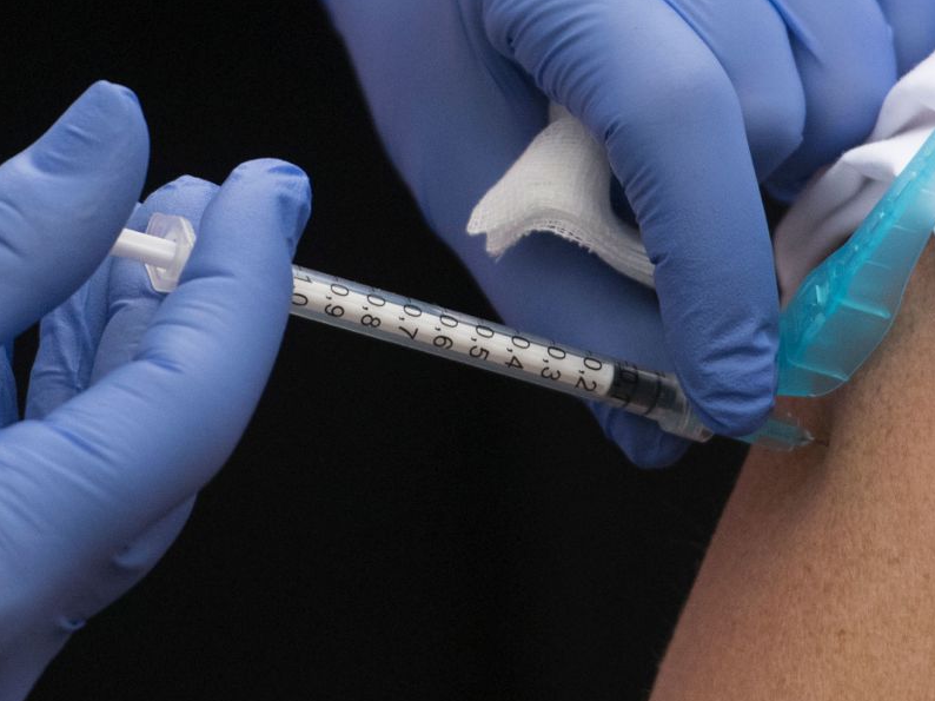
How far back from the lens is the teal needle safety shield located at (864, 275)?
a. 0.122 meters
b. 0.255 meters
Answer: b
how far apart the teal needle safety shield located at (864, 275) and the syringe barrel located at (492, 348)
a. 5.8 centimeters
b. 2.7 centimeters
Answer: a
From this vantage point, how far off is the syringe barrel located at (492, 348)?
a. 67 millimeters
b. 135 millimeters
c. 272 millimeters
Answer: c
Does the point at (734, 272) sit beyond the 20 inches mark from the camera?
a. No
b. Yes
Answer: a
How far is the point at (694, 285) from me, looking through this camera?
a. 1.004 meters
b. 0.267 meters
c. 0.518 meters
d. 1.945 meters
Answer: b
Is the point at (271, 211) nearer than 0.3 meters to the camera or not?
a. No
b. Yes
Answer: b
